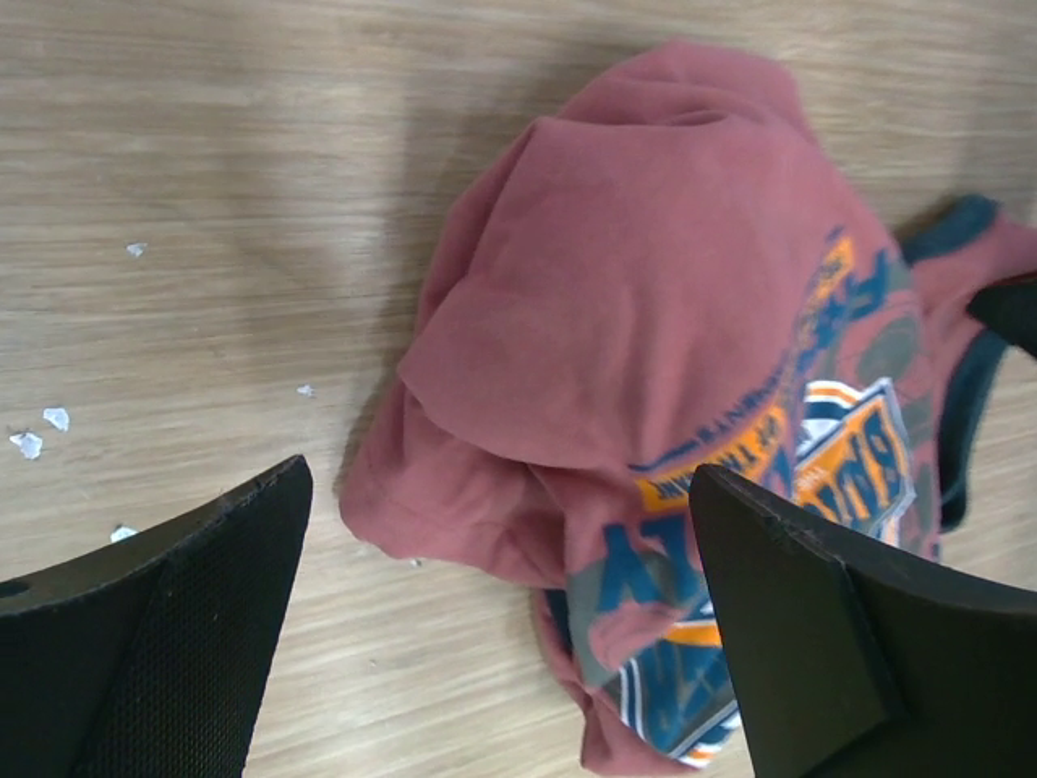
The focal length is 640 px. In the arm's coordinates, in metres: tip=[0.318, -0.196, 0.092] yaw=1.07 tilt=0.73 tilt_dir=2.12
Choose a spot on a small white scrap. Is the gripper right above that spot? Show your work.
Small white scrap: pixel (29, 444)
Spot straight below the gripper: (459, 430)
Gap right in the image ≈ -0.109 m
Gap up in the image ≈ -0.003 m
Image right, in the arm's axes = (cos(yaw), sin(yaw)) = (cos(1.07), sin(1.07)) = (0.480, 0.877)
Image up, in the arm's axes = (-sin(yaw), cos(yaw)) = (-0.877, 0.480)
Move = gap right × image right + gap up × image up = -0.109 × (0.480, 0.877) + (-0.003) × (-0.877, 0.480) = (-0.050, -0.097) m
Goal = tip + move = (0.318, -0.196) + (-0.050, -0.097) = (0.268, -0.293) m
Length of the move = √((-0.050)² + (-0.097)²) = 0.109 m
Lined up (within 0.02 m)? 0.109 ≥ 0.02, so no
